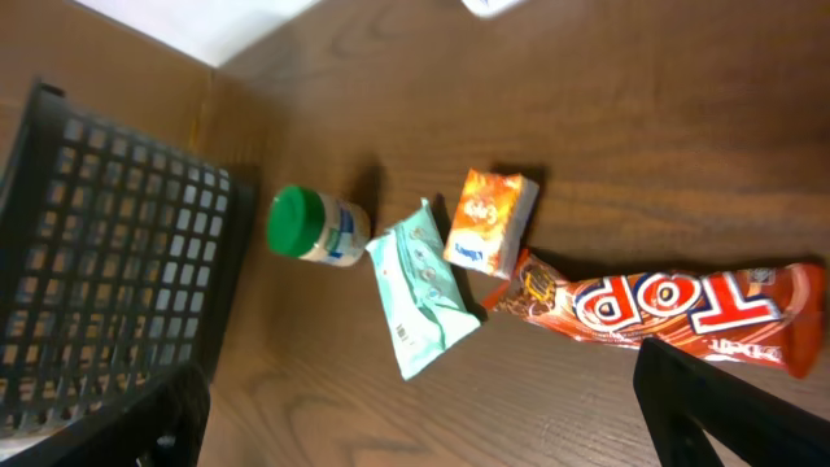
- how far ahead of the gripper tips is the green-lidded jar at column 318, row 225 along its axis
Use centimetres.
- 26.8 cm.
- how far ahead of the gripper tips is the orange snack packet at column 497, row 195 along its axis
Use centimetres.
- 20.5 cm.
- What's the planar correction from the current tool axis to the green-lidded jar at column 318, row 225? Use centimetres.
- Left by 8.4 cm and down by 7.8 cm.
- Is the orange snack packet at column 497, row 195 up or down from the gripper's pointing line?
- Down.
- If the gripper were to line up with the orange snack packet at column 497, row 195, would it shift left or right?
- Right.
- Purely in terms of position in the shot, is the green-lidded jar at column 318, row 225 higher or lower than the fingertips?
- Higher.
